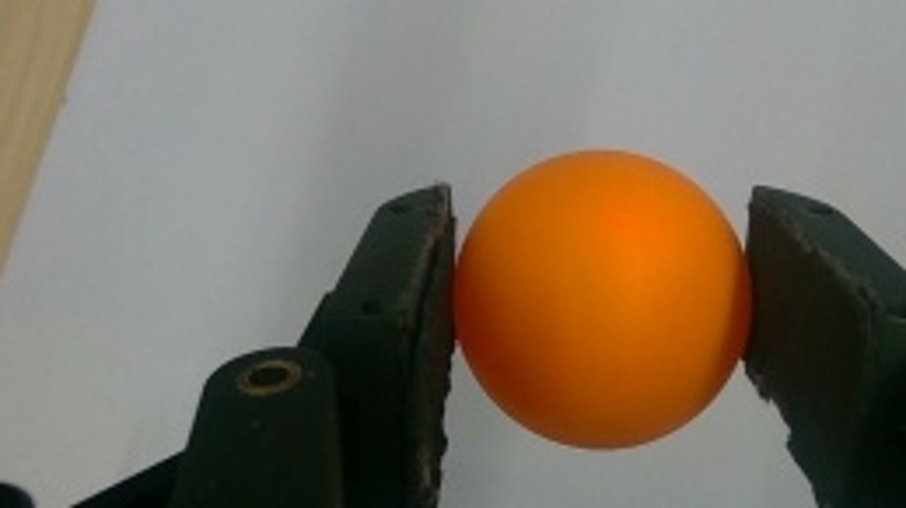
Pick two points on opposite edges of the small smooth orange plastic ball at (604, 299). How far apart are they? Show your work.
Physical size ≈ 3.4 cm
Edge pixels: (456, 299), (750, 299)
Size in the image = 750 - 456 = 294 px
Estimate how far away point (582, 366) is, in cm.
7.8
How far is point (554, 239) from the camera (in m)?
0.08
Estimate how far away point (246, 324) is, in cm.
31.0
